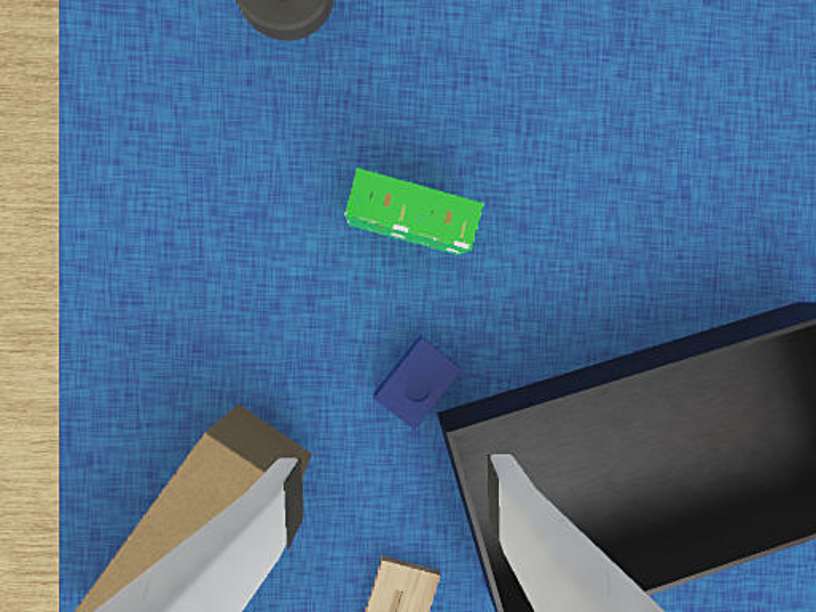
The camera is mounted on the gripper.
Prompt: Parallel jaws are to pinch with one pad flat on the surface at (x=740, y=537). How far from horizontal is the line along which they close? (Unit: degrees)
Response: 0

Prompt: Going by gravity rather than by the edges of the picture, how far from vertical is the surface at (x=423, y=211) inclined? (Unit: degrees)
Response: 90

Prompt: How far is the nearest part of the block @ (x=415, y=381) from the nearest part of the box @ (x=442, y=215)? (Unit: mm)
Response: 83

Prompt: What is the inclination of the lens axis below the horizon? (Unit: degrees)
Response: 85

